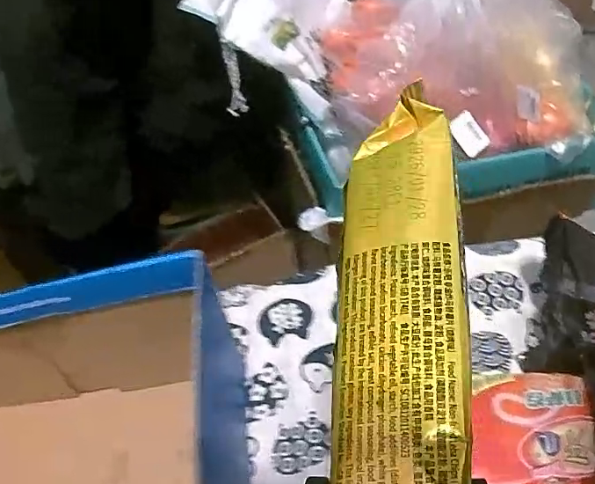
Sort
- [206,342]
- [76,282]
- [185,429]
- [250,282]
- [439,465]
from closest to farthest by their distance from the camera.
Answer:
[439,465] → [206,342] → [76,282] → [185,429] → [250,282]

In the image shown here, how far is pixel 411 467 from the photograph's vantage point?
0.096 m

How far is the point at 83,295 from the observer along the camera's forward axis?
28.1 centimetres

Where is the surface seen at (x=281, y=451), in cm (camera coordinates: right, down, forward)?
(-1.1, 12.0, 29.7)

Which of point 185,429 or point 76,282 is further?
point 185,429

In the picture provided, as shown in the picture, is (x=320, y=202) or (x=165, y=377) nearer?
(x=165, y=377)

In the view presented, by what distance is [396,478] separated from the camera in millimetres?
97

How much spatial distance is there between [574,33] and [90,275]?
53.4 centimetres

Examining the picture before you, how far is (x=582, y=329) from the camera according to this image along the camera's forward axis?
0.926 ft

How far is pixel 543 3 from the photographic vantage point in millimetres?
451

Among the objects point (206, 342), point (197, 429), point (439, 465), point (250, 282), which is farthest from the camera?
point (250, 282)

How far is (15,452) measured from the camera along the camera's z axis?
1.078 ft

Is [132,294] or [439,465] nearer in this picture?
[439,465]

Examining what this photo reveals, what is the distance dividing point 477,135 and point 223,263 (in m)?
0.375

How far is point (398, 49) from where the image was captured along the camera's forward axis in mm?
426

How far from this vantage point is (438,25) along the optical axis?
1.472ft

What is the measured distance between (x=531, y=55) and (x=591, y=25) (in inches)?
55.25

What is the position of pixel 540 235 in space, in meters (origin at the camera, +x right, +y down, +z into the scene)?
(0.281, -0.015, 0.589)

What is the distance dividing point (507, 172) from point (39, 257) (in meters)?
0.692

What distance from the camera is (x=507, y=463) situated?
0.831ft

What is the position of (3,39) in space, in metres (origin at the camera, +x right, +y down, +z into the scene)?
(-0.280, -0.201, 0.429)

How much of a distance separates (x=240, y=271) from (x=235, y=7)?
0.357 metres

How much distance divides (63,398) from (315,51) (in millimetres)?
408
